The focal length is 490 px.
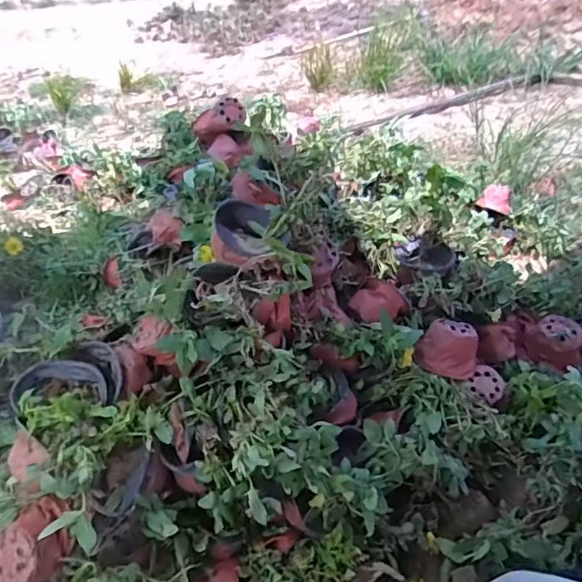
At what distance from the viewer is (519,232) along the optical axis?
54.75 inches

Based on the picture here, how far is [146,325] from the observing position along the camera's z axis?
2.117ft

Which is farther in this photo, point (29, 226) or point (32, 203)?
point (32, 203)

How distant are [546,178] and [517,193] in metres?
0.199

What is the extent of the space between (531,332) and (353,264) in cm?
38.4

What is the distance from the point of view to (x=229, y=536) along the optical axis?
0.651 metres

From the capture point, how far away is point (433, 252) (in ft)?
2.915

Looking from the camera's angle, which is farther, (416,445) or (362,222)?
(362,222)

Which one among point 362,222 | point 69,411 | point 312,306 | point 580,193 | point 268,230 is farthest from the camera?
point 580,193

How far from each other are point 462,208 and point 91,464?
0.896 m

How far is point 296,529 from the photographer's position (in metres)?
0.690

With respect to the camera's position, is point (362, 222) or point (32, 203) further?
point (32, 203)

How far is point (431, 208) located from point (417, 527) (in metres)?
0.492

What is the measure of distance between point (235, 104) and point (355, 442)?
0.695 metres

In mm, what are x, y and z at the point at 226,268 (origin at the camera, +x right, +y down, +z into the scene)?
(-84, -30, 635)

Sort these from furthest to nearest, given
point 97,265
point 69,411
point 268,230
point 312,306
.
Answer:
1. point 97,265
2. point 312,306
3. point 268,230
4. point 69,411

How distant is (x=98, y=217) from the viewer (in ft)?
4.538

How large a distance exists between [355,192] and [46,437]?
2.245 feet

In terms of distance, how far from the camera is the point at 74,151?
201.7 centimetres

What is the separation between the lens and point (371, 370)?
0.758 metres

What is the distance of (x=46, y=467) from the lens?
0.519 metres

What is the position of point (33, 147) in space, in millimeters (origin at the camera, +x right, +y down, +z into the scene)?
(-1302, -724, 2477)

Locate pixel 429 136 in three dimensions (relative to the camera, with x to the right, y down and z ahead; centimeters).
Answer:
(66.6, -74.3, 235.8)
